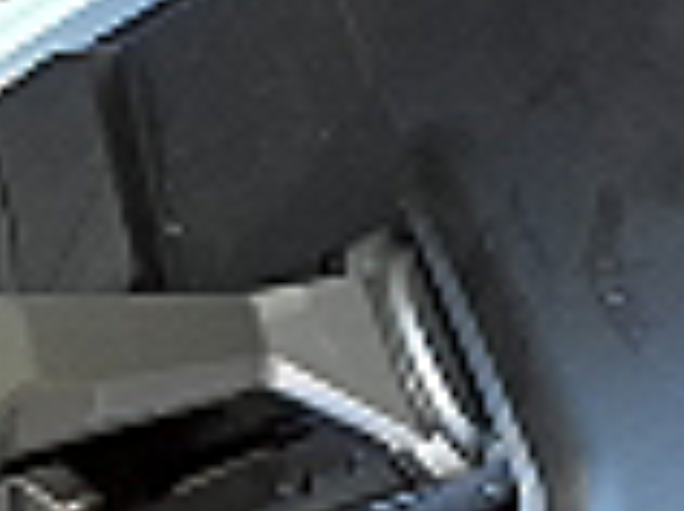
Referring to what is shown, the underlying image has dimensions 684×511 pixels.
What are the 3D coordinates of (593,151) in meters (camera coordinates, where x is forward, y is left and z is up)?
(0.393, -0.130, 0.054)

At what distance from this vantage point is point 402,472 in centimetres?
33.3

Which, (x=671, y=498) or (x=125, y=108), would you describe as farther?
(x=125, y=108)

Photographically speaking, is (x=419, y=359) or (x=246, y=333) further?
(x=419, y=359)

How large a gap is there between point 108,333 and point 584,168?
0.28m

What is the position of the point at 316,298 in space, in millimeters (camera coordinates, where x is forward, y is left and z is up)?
(288, 10, -17)

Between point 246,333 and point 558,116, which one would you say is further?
point 558,116

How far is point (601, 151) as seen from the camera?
391mm

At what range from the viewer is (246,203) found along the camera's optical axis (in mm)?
500

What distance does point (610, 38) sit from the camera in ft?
1.31

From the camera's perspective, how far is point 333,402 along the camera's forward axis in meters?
0.27

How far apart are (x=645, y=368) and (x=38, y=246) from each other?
40.0 centimetres

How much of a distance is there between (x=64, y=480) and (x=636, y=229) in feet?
0.94

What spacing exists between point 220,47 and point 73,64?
0.349 feet

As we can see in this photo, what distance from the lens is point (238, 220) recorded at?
49.9 centimetres

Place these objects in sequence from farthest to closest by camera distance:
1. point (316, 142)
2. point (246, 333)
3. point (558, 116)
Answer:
point (316, 142) > point (558, 116) > point (246, 333)

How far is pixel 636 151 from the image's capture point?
38.5cm

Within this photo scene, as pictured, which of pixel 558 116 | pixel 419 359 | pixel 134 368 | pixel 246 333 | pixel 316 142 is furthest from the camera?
pixel 316 142

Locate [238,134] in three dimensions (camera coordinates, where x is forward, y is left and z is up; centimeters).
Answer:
(51.8, 7.1, 8.3)

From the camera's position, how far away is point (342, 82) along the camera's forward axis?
0.49m

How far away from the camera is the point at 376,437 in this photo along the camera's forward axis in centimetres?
29.4

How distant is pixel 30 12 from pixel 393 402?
67.8cm

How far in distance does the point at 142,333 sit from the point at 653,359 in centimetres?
26.5
